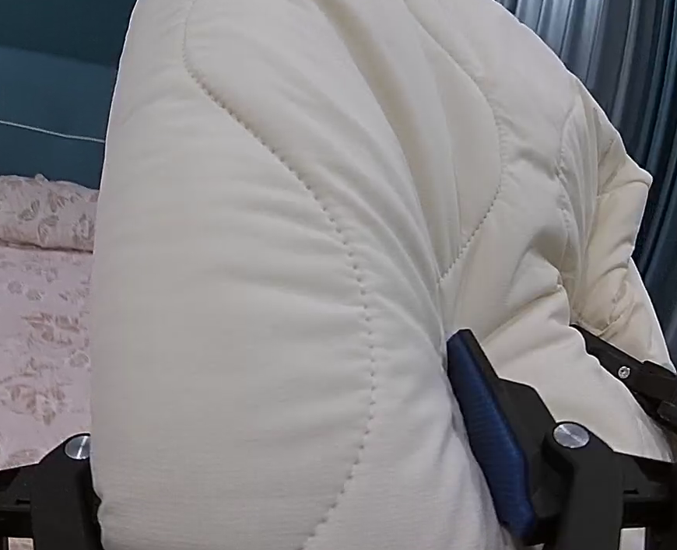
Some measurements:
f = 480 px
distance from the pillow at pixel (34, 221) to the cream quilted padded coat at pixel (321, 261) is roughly 1551 millimetres
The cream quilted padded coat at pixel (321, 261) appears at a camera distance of 82 millimetres.
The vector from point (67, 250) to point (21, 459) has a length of 969 millimetres.
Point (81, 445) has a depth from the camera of 75 millimetres.
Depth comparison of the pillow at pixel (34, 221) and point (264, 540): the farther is the pillow at pixel (34, 221).
